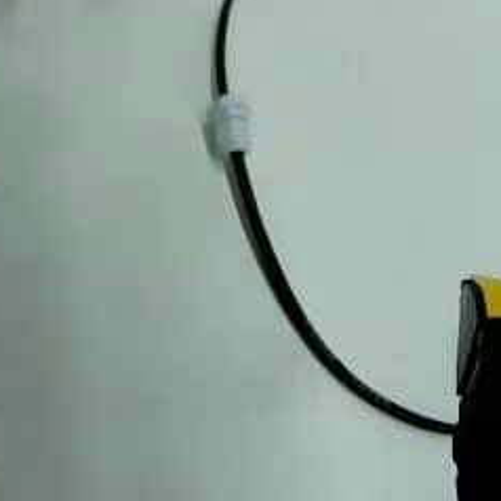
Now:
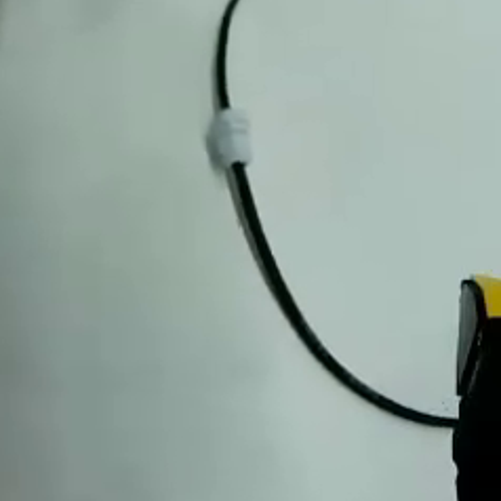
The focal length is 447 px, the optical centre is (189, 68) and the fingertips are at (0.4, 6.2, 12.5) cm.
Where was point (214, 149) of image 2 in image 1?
[212, 137]
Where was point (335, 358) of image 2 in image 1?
[339, 360]
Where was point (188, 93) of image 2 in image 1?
[187, 81]
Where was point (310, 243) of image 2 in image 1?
[313, 234]
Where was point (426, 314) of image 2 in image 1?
[433, 311]
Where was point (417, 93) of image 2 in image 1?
[428, 78]
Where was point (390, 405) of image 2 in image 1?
[392, 407]
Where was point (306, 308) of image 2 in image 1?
[306, 305]
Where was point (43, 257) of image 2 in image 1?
[45, 252]
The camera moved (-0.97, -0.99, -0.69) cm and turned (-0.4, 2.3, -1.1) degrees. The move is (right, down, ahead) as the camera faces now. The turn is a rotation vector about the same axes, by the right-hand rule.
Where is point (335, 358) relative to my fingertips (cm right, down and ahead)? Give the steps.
Match in image 1: (339, 360)
Lens distortion: too large to triangulate
Depth ≈ 18.0 cm
Right of the camera ≈ 7.3 cm
Down from the camera ≈ 14.5 cm
Offset = (right, down, depth) - fingertips = (7.3, 14.5, 18.0) - (0.4, 6.2, 12.5) = (6.9, 8.3, 5.5) cm
Is that point where the fingertips would close? no
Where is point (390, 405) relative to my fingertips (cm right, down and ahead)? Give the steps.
Match in image 1: (392, 407)
Lens distortion: too large to triangulate
Depth ≈ 16.1 cm
Right of the camera ≈ 10.2 cm
Down from the camera ≈ 17.1 cm
Offset = (right, down, depth) - fingertips = (10.2, 17.1, 16.1) - (0.4, 6.2, 12.5) = (9.8, 10.9, 3.6) cm
Is that point where the fingertips would close? no
